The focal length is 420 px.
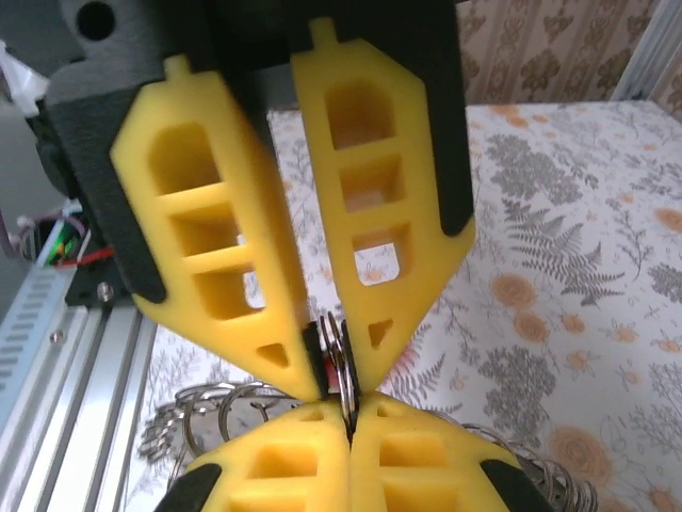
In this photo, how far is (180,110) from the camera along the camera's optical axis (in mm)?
64

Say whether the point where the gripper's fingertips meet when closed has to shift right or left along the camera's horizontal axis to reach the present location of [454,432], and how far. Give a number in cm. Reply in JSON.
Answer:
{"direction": "right", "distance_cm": 1.8}

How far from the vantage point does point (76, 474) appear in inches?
10.78

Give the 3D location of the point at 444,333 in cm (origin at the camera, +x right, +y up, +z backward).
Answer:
(8.6, -6.6, -35.5)

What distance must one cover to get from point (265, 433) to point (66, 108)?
61 millimetres

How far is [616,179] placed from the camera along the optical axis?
0.513m

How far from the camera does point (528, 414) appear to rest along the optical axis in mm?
308

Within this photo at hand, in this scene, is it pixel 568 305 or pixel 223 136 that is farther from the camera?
pixel 568 305

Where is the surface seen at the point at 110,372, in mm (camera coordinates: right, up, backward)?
(-183, -92, -323)

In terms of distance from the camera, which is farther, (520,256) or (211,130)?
(520,256)

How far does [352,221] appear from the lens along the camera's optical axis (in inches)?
2.79

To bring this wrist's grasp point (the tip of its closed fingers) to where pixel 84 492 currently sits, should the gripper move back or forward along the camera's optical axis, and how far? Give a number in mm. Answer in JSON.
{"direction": "forward", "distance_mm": 174}

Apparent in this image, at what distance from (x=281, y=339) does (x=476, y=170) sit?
49.2cm

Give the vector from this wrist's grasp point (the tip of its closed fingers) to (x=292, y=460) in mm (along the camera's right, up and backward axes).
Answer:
(-10, 0, 21)

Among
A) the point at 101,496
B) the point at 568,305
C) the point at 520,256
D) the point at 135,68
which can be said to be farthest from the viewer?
the point at 520,256

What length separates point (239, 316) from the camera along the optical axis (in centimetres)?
7.8

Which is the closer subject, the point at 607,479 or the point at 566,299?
the point at 607,479

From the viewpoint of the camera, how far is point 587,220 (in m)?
0.459

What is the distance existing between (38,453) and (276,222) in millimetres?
316

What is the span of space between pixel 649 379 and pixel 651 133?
42.9cm

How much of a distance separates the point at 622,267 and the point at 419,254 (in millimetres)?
430

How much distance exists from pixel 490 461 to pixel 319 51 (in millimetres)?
67

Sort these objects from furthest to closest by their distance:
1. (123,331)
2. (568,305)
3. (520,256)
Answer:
(520,256), (568,305), (123,331)

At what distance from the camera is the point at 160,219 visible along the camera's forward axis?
6.8cm

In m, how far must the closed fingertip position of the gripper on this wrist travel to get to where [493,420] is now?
0.252

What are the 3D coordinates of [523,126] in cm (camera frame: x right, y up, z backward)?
(25.9, 18.6, -59.7)

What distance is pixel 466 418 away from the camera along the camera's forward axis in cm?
30.5
